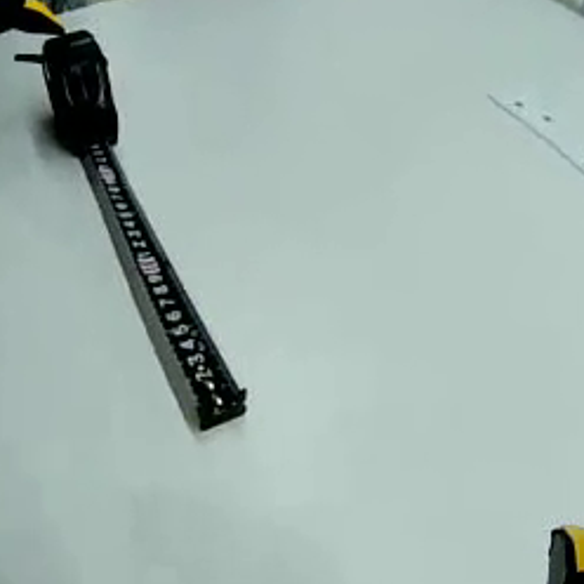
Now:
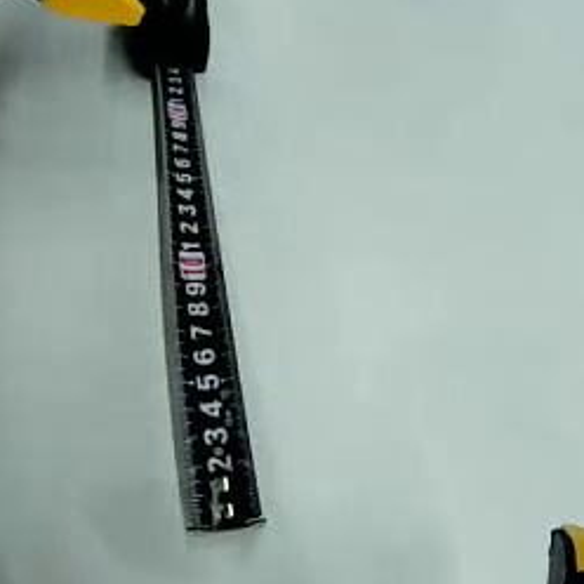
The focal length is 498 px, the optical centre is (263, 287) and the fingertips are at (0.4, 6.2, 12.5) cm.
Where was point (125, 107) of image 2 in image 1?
[63, 178]
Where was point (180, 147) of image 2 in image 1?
[116, 196]
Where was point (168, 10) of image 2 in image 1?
[87, 101]
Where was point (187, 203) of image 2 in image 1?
[131, 234]
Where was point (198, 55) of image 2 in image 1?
[111, 131]
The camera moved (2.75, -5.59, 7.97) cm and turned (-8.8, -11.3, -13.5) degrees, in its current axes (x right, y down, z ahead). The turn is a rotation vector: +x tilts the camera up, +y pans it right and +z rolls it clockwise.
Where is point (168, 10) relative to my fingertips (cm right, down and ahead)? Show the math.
In image 1: (87, 101)
Lens distortion: too large to triangulate
Depth by eye ≈ 24.7 cm
Right of the camera ≈ -5.4 cm
Down from the camera ≈ -15.7 cm
From the fingertips = (right, down, depth) - fingertips = (-5.4, -15.7, 24.7) - (0.4, 6.2, 12.5) = (-5.8, -21.9, 12.2) cm
Between the fingers? no
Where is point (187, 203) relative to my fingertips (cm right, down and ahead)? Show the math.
In image 1: (131, 234)
Lens distortion: small
With the camera's turn undone = (131, 234) rotated by (8.8, 11.3, 13.5) degrees = (254, 140)
Disparity in x = 254 - 187 = 67 px
Pixels from centre = 254 - 263 = -9 px
Depth = (focal length · move right - pixels from centre · move ahead) / disparity = (498 · 2.75 - (-9) · 7.97) / 67 = (1369.5 - (-71.73)) / 67 = 1441.23 / 67 = 21.5 cm
Right of the camera = (x - centre x) · depth / focal length = (187 - 263) · 21.5 / 498 = -3.3 cm
Down from the camera = (y - centre y) · depth / focal length = (203 - 287) · 21.5 / 498 = -3.6 cm
From the fingertips = (right, down, depth) - fingertips = (-3.3, -3.6, 21.5) - (0.4, 6.2, 12.5) = (-3.7, -9.8, 9.0) cm
Between the fingers? no
